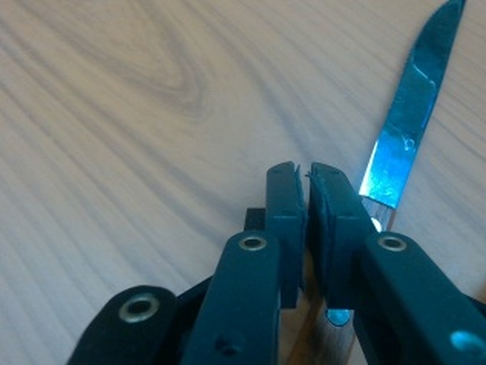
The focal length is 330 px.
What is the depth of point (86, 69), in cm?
13.0
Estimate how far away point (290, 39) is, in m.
0.137
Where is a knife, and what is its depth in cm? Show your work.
Location: (394, 152)
Edge pixels: (391, 104), (428, 117)
Apparent size = √((428 − 391)² + (117 − 104)²) = 39 px
Real size ≈ 1.5 cm
Distance from the camera = focal length × real size ÷ apparent size = 330 × 1.5 ÷ 39 = 12.7 cm
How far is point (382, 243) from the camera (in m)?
0.071
